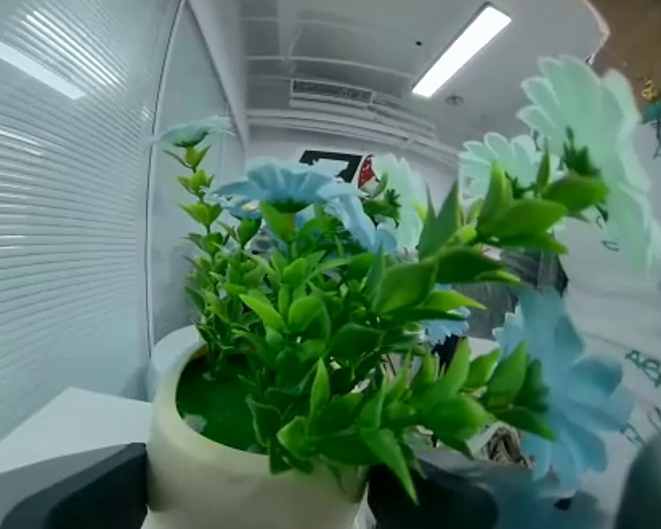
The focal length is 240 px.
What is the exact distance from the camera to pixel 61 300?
14.43 inches

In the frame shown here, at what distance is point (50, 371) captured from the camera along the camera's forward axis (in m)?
0.292

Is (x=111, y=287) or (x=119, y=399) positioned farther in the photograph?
(x=111, y=287)

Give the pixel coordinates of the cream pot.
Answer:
(244, 489)

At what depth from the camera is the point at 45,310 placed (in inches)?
12.25

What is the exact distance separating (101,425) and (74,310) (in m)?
0.374

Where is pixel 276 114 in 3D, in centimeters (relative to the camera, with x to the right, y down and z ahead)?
(-55.9, -188.2, 286.7)

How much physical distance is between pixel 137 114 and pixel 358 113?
287.9cm

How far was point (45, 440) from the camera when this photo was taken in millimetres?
145

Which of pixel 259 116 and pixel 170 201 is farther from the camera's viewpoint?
pixel 259 116

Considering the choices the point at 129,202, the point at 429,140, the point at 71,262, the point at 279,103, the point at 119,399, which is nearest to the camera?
the point at 119,399

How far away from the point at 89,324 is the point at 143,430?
1.437 feet

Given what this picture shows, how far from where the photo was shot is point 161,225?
3.024ft

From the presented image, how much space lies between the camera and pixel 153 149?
800 mm

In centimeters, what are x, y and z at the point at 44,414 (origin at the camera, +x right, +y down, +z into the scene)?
(-52.7, 25.7, 18.8)

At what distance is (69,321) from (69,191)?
35.2cm

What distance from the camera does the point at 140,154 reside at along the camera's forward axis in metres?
0.718

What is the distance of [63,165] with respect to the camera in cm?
37.1
